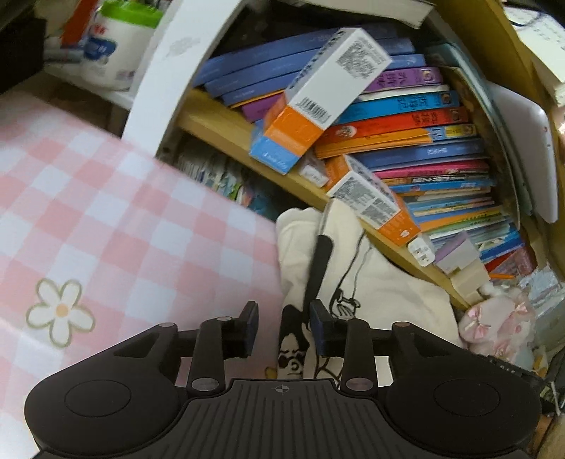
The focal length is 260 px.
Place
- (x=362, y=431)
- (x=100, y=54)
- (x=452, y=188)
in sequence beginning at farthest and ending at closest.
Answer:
(x=452, y=188) > (x=100, y=54) > (x=362, y=431)

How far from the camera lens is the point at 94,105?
0.21m

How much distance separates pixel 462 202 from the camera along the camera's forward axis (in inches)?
13.64

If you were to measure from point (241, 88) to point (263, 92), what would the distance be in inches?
0.99

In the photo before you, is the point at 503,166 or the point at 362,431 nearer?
the point at 362,431

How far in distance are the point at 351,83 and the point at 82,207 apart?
8.54 inches

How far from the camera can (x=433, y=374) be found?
0.06 m

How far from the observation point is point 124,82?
8.38 inches

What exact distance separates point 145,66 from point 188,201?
172 mm

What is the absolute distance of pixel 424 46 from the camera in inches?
8.15

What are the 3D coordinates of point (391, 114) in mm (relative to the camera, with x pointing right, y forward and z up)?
(126, 261, 148)

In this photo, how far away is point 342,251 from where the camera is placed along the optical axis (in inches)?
7.82

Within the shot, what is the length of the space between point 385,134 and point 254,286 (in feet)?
0.76

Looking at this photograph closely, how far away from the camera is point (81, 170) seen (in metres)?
0.15

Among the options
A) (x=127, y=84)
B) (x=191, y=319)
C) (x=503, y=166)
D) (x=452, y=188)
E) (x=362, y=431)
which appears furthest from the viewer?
(x=452, y=188)

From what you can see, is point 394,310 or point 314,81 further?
point 394,310

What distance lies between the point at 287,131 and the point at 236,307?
0.14 meters

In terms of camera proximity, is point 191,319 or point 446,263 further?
point 446,263

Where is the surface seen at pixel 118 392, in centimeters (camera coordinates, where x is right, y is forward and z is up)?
(-4.2, 4.9, -3.8)

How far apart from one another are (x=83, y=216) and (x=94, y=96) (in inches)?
7.68

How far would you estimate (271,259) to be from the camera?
223 mm

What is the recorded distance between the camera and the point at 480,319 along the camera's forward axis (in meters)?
0.39

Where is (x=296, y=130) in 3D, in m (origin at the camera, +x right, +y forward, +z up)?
(0.011, 0.207, 0.095)
